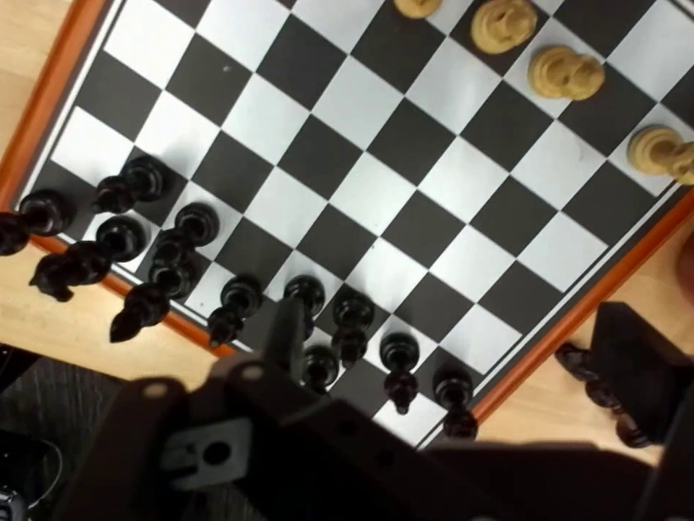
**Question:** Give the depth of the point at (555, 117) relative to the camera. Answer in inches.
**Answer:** approx. 11.9 in

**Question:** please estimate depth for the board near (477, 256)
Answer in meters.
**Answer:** approx. 0.334 m

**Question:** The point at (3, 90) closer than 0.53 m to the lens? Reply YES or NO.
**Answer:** YES

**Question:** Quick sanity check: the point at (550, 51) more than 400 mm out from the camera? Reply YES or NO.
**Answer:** NO

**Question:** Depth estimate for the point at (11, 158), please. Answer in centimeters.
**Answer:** approx. 34.3 cm

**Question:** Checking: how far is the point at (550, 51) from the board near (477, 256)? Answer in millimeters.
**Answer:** approx. 124 mm

